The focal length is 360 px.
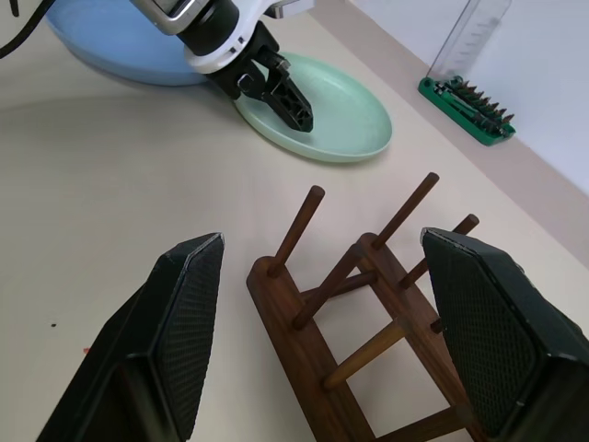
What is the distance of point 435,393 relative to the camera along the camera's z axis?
9.24 inches

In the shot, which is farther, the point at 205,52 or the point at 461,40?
the point at 461,40

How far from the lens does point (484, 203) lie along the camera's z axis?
16.52 inches

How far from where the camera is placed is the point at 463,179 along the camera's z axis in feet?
1.45

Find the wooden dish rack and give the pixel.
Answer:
(367,342)

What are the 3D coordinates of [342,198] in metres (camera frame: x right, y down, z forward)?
(0.048, -0.021, 0.335)

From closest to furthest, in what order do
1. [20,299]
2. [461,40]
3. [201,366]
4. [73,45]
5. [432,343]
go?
[201,366] → [20,299] → [432,343] → [73,45] → [461,40]

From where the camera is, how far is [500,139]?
1.827 ft

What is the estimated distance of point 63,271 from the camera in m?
0.21

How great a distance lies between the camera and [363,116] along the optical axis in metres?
0.46

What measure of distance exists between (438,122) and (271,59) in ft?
1.05

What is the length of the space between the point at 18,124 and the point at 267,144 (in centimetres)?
19.7

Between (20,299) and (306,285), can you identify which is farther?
(306,285)

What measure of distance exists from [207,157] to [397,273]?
18.1cm

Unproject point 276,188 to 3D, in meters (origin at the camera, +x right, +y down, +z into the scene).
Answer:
(-0.012, -0.028, 0.314)

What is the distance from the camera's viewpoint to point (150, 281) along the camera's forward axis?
71 mm

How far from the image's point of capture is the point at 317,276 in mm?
268

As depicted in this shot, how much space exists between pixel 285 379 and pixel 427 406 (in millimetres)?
94
